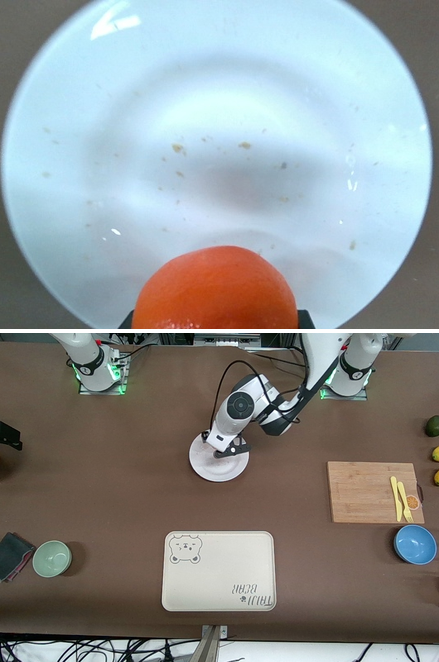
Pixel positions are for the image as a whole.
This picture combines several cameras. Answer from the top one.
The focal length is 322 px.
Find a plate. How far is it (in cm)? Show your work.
Pixel: (220, 124)
Endpoints: (1, 168), (431, 168)
Size in the image = 431 - 1 = 430 px
Actual size ~ 22.9 cm
Depth = focal length * actual size / size in the image = 322 * 22.9 / 430 = 17.1 cm
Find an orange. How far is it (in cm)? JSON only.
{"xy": [214, 318], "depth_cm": 12.0}
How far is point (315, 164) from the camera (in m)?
0.18
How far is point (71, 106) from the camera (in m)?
0.16
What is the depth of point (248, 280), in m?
0.13
